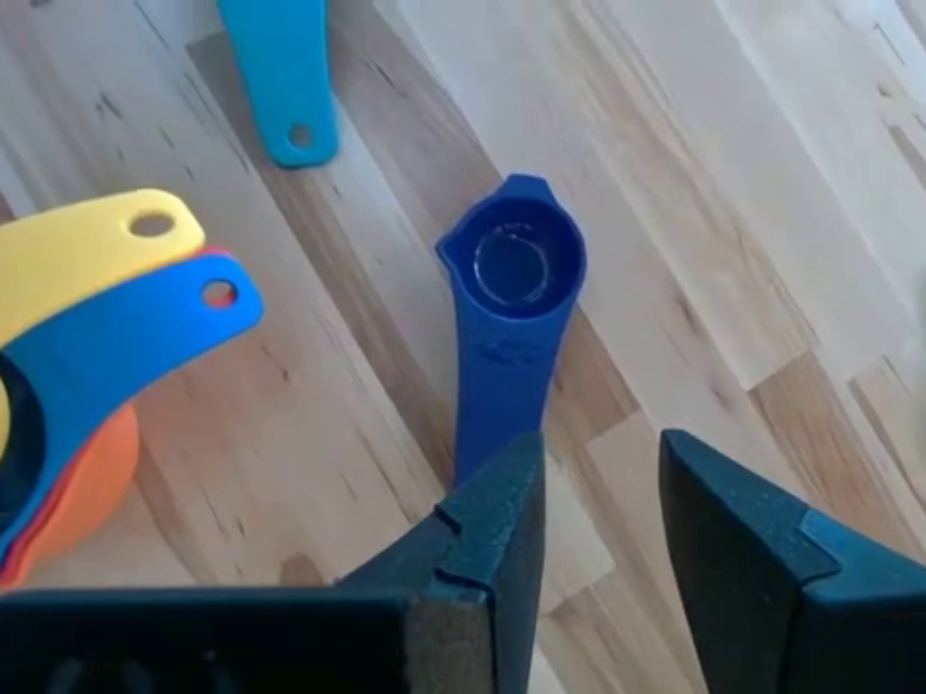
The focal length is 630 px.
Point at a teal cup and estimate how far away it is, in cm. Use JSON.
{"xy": [288, 68], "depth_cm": 24.8}
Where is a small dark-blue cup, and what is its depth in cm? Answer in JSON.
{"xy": [510, 270], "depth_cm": 26.1}
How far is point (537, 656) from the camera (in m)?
0.25
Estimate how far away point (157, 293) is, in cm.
19.7
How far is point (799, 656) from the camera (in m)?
0.06
